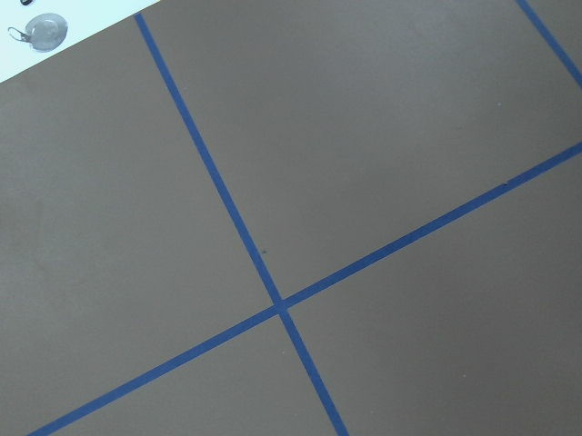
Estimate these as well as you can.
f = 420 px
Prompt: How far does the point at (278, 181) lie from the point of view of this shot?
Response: 46.8 cm.

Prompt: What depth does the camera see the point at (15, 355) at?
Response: 45.2 cm.

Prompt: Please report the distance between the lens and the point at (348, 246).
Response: 44.7 cm.

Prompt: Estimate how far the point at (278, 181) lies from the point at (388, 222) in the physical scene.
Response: 12.7 cm.

